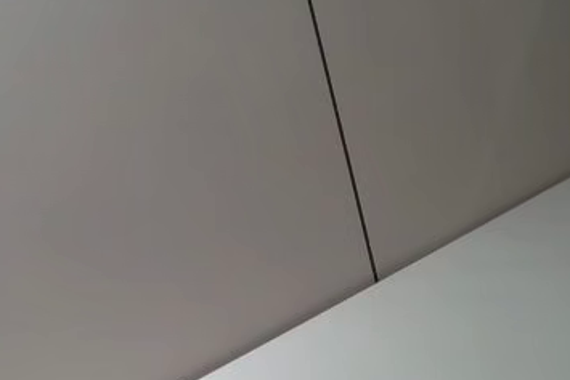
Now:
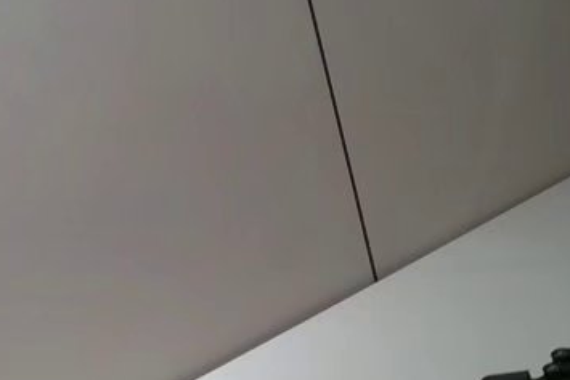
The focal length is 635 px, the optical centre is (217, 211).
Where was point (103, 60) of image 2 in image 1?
[103, 60]
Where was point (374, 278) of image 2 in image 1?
[375, 278]
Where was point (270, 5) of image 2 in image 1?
[270, 6]
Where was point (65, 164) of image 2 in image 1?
[64, 164]
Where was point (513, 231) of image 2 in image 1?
[513, 232]
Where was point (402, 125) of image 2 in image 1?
[402, 126]
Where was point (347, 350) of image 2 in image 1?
[347, 350]
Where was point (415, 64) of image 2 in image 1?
[415, 65]
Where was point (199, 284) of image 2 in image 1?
[199, 285]
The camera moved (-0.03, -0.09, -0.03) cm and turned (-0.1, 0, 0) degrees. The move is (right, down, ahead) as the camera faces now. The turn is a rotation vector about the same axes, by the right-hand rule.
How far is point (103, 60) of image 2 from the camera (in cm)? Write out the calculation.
Match in image 1: (103, 60)
Lens distortion: small
Without the rotation = (103, 60) rotated by (0.1, 0, 0) degrees = (103, 59)
Disparity in y = 59 - 60 = -1 px, too small to triangulate
Estimated depth ≈ 49.1 cm
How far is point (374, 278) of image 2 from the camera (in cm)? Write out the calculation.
Match in image 1: (375, 278)
Lens distortion: small
Without the rotation = (375, 278) rotated by (0.1, 0, 0) degrees = (375, 277)
Disparity in x = 375 - 374 = 1 px, too small to triangulate
Estimated depth ≈ 64.7 cm
